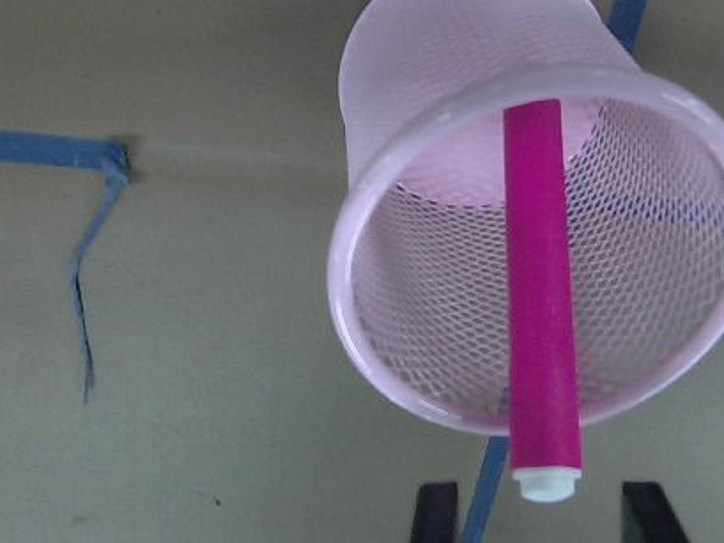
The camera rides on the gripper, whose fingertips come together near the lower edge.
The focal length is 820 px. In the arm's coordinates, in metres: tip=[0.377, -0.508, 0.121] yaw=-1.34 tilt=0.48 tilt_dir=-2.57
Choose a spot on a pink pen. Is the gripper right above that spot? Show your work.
Pink pen: pixel (540, 312)
Where the gripper would land: (499, 391)
Offset right in the image ≈ 0.010 m
Offset up in the image ≈ 0.023 m
Image right, in the arm's axes = (cos(yaw), sin(yaw)) = (cos(-1.34), sin(-1.34)) = (0.229, -0.973)
Image up, in the arm's axes = (-sin(yaw), cos(yaw)) = (0.973, 0.229)
Move = offset right · image right + offset up · image up = 0.010 · (0.229, -0.973) + 0.023 · (0.973, 0.229) = (0.025, -0.004) m
New position = tip + move = (0.377, -0.508) + (0.025, -0.004) = (0.402, -0.512) m
Length of the move = √(0.025² + (-0.004)²) = 0.025 m
Lined up (within 0.02 m)? 0.025 ≥ 0.02, so no
